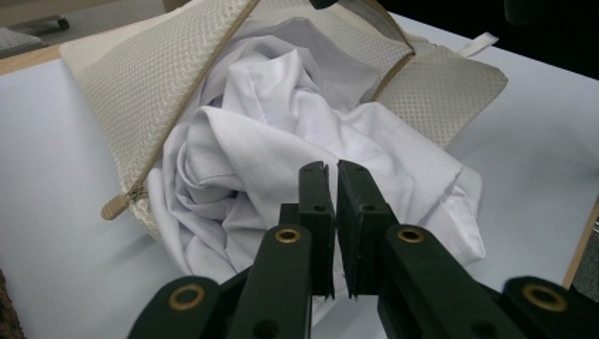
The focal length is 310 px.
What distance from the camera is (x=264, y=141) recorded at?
0.120m

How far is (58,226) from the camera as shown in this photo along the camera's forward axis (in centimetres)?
20.5

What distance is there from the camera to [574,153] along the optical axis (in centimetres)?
26.8

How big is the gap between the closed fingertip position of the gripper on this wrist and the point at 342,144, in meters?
0.041

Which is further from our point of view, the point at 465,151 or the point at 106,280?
the point at 465,151

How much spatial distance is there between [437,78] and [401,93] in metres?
0.027

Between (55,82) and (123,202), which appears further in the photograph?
(55,82)

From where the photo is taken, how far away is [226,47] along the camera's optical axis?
183mm

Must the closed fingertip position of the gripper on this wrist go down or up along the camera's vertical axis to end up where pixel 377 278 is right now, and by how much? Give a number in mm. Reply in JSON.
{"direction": "down", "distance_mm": 19}

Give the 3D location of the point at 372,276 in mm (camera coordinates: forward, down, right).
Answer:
(75, 26, 18)

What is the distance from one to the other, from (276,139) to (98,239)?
15.8 centimetres

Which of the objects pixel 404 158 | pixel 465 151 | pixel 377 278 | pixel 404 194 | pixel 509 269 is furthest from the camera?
pixel 465 151

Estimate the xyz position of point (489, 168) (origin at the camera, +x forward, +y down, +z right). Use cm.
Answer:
(25.3, -0.1, 15.8)

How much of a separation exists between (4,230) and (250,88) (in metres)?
0.196

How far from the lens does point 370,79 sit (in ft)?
0.808

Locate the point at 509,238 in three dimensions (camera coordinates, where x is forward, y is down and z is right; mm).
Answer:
(210, 47, 144)

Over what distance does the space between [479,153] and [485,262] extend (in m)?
0.107

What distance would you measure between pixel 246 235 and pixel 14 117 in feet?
0.906

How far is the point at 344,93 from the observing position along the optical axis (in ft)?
0.762

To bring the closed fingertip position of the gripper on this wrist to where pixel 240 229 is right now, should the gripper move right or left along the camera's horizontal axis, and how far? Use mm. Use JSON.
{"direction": "left", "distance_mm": 39}

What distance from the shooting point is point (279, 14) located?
0.259 m

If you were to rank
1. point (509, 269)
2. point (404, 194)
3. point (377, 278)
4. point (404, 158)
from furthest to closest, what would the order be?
point (509, 269) > point (404, 158) > point (404, 194) > point (377, 278)

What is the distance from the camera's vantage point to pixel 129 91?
20.1cm

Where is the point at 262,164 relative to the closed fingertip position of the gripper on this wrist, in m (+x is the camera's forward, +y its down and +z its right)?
(0.007, -0.009, -0.024)

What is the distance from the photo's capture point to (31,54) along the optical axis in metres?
0.393

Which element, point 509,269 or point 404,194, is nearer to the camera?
point 404,194

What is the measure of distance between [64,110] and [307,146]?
28.5 centimetres
